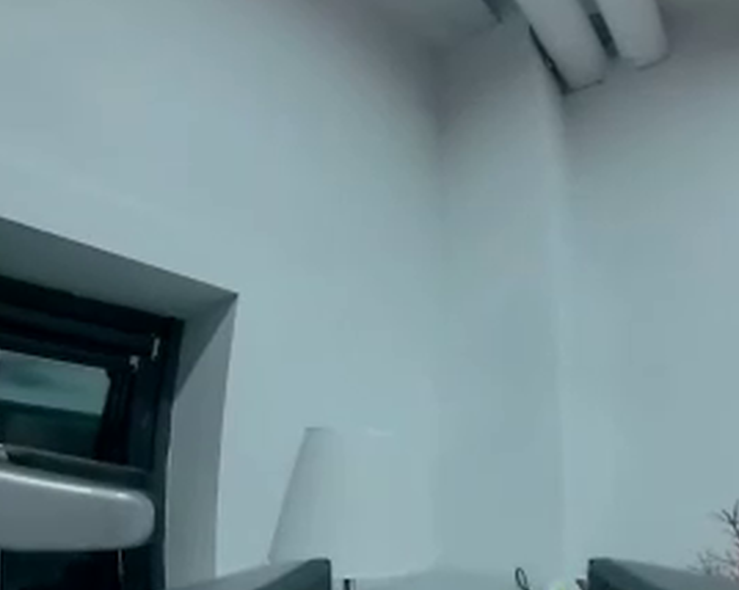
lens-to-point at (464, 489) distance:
95.4 centimeters
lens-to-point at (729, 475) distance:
66.5 centimeters
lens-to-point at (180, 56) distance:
81.5 centimeters
